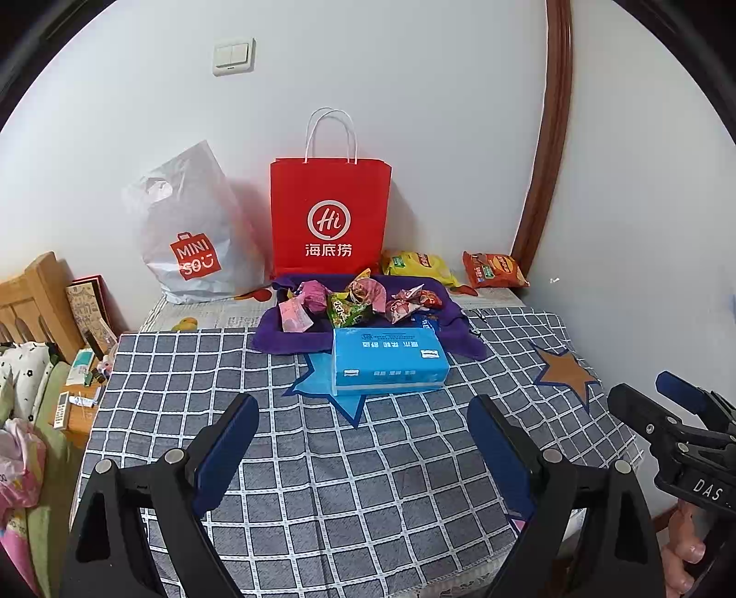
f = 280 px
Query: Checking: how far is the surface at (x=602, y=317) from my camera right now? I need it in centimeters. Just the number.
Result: 49.0
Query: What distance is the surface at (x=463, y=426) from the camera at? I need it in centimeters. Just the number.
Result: 34.7
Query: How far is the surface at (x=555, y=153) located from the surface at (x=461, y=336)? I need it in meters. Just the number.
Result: 0.601
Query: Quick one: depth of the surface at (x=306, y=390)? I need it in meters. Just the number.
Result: 0.377
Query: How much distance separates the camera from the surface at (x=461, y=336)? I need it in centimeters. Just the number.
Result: 45.1
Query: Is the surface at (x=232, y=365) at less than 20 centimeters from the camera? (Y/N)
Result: N
